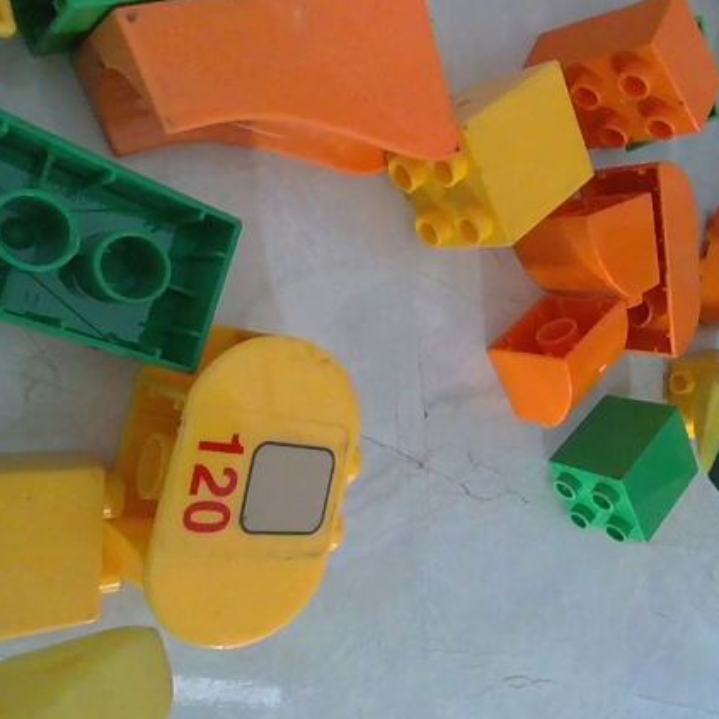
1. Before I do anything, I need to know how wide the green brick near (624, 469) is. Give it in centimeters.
Around 4.3 centimeters across.
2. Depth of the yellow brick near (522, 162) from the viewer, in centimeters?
Close to 16.4 centimeters.
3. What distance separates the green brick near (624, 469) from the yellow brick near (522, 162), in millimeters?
Just about 105 millimeters.
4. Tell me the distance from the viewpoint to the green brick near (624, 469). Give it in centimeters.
Maybe 21.9 centimeters.
